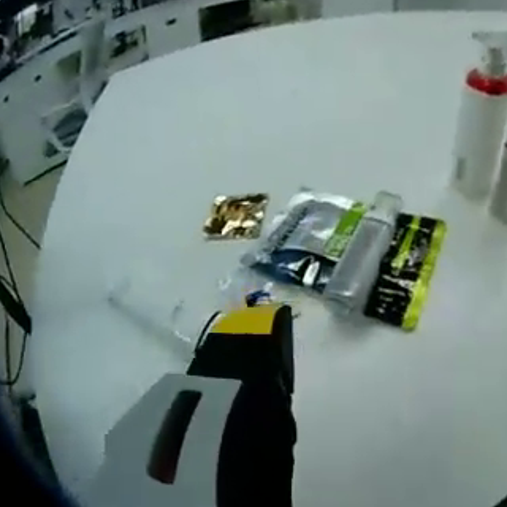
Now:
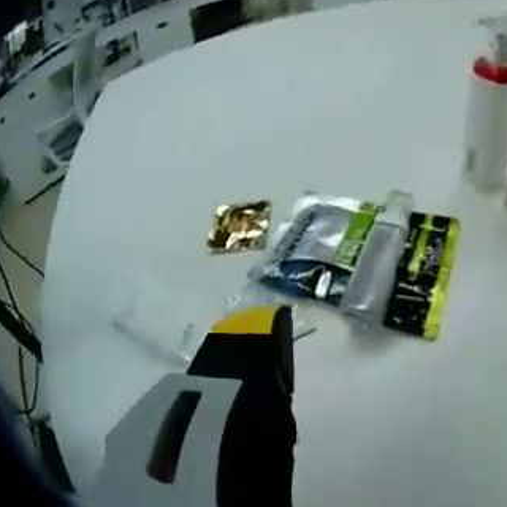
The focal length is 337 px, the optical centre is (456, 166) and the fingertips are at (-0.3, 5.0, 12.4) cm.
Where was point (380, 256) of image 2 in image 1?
[366, 250]
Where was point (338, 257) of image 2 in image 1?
[327, 249]
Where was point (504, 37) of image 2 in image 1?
[496, 51]
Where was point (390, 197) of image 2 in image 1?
[379, 197]
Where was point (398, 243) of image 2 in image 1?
[384, 239]
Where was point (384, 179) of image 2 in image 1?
[375, 180]
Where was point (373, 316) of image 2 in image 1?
[354, 303]
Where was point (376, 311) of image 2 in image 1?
[358, 300]
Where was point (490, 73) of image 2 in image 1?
[481, 84]
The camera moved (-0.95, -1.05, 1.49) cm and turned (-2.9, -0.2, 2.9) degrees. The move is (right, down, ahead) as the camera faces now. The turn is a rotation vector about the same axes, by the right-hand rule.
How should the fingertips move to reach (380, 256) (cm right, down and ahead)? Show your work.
Same point in image 1: (366, 250)
Lens distortion: too large to triangulate
Depth by eye ≈ 22.8 cm
Right of the camera ≈ -5.4 cm
Down from the camera ≈ 6.4 cm
From the fingertips = (right, down, depth) − fingertips = (-5.4, 6.4, 22.8) − (-0.3, 5.0, 12.4) = (-5.1, 1.4, 10.4) cm
Would closing now pinch that exact spot? no
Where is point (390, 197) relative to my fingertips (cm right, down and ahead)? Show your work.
Same point in image 1: (379, 197)
Lens distortion: small
With the camera's turn undone = (379, 197) rotated by (2.9, 0.2, -2.9) degrees = (382, 184)
Disparity in y = 184 − 197 = -13 px
Pixels from centre = 184 − 166 = 18 px
Depth = (focal length × move down − pixels from centre × move ahead) ÷ disparity = (337 × (-1.05) − 18 × 1.49) ÷ (-13) = (-353.85 − 26.82) ÷ (-13) = -380.67 ÷ (-13) = 29.3 cm
Right of the camera ≈ -5.9 cm
Down from the camera ≈ 2.8 cm
From the fingertips = (right, down, depth) − fingertips = (-5.9, 2.8, 29.3) − (-0.3, 5.0, 12.4) = (-5.6, -2.2, 16.9) cm
Would closing now pinch that exact spot? no
